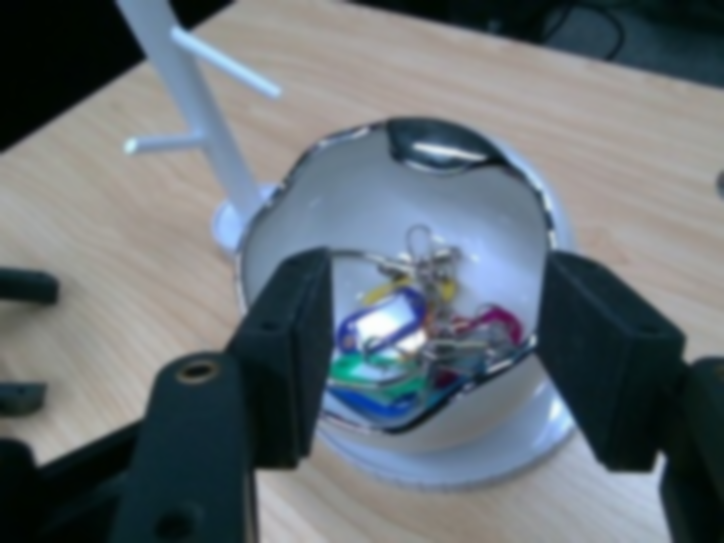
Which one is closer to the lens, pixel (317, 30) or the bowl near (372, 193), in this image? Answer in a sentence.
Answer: Pretty sure it's the bowl near (372, 193).
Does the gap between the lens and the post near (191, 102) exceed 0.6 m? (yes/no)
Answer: no
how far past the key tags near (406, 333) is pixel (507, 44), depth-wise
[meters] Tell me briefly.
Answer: 0.178 m.
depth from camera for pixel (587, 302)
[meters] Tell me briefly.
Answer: 0.082 m from the camera.
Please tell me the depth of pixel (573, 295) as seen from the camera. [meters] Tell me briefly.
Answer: 0.087 m.
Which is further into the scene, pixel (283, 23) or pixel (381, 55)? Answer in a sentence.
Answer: It would be pixel (283, 23).
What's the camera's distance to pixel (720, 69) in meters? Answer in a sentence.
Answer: It's 1.259 m away.
